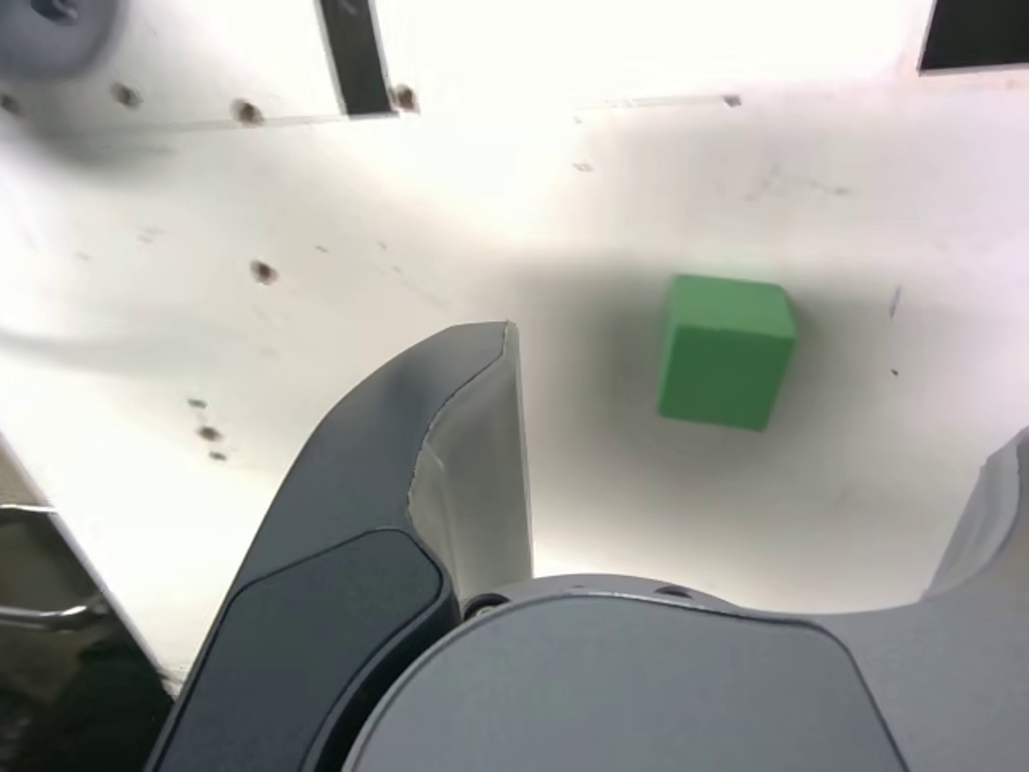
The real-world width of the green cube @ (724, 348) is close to 4.1 centimeters.
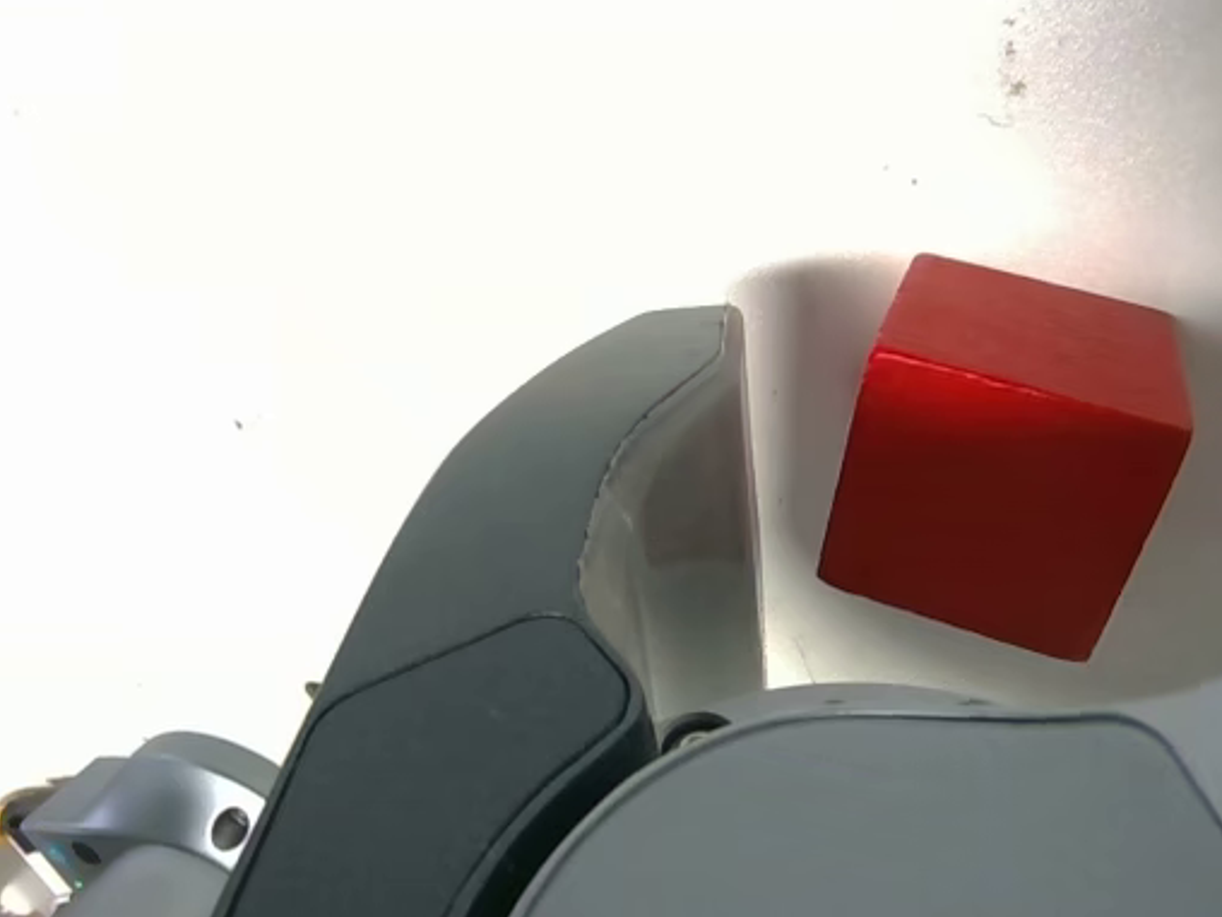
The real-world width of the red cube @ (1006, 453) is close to 4.0 centimeters.
